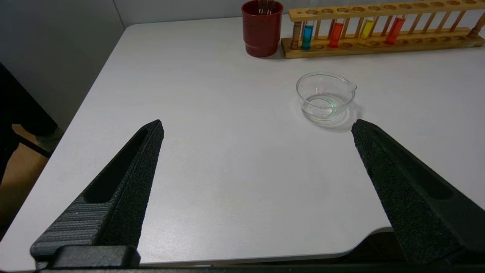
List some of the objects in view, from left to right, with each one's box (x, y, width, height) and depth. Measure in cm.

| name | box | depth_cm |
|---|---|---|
| dark red cup | [241, 0, 42, 57] | 47.5 |
| wooden test tube rack | [281, 0, 204, 58] | 55.0 |
| clear glass dish | [296, 72, 61, 51] | 41.9 |
| test tube | [301, 0, 17, 50] | 47.9 |
| test tube | [328, 22, 15, 26] | 47.8 |
| test tube | [357, 0, 25, 46] | 48.1 |
| test tube | [385, 16, 20, 29] | 48.3 |

